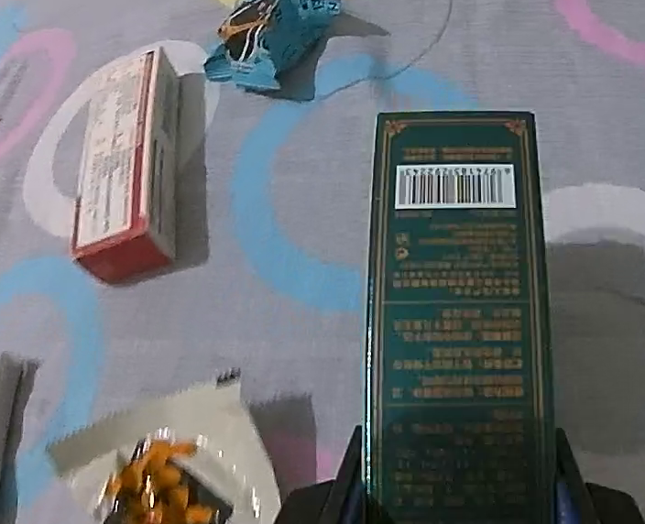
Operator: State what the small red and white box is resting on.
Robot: Grey fabric with coloured rings
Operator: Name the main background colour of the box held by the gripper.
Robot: Dark green
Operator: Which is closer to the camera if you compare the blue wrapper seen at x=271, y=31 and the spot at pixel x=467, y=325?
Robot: the spot at pixel x=467, y=325
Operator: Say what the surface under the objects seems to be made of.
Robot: Fabric
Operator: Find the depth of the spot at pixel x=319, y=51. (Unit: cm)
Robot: 23.9 centimetres
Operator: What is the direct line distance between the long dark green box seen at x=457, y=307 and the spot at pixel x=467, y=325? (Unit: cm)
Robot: 0.4 centimetres
